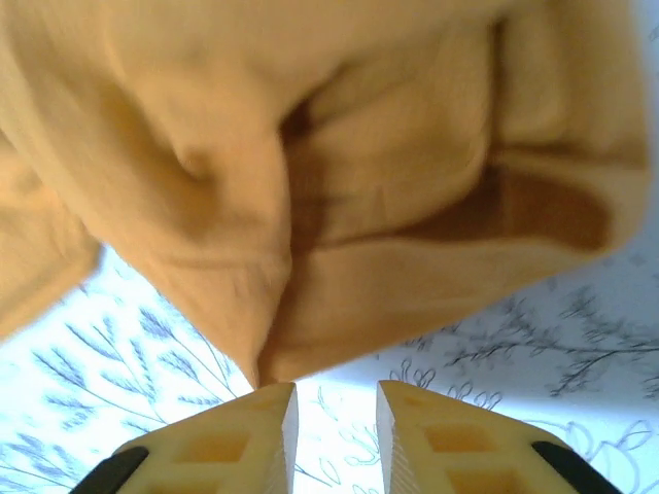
How much distance separates the camera from the t-shirt at (309, 206)?
A) 6.0 centimeters
B) 3.0 centimeters
C) 1.6 centimeters
D) 11.7 centimeters
Answer:
D)
how far between the point at (239, 244) and the point at (128, 159)
A) 3.8 centimeters
B) 1.8 centimeters
Answer:
A)
What's the distance from my viewpoint to the point at (133, 262)?
A) 11.1 centimeters
B) 6.3 centimeters
Answer:
A)
